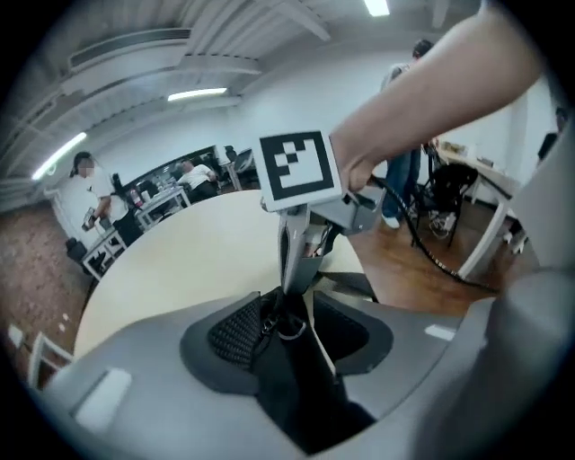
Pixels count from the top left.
Looking through the camera, the surface at (x=244, y=110) is about 2.9 m away.
The surface at (x=267, y=119) sits 2.8 m from the camera.
In this photo, of the surface at (x=205, y=177) and the surface at (x=178, y=148), the more distant one is the surface at (x=178, y=148).
The straight-line distance between the surface at (x=244, y=110) and the surface at (x=267, y=119) is 0.9 m.
Looking at the surface at (x=262, y=120) and the surface at (x=197, y=168), the camera sits closer to the surface at (x=197, y=168).
The estimated distance from the surface at (x=178, y=148) to the surface at (x=262, y=120) is 2.4 m.
The direct distance between the surface at (x=309, y=101) and the surface at (x=205, y=177) works out to 2.5 m.
Measured from the camera, the surface at (x=309, y=101) is 2.0 m away.
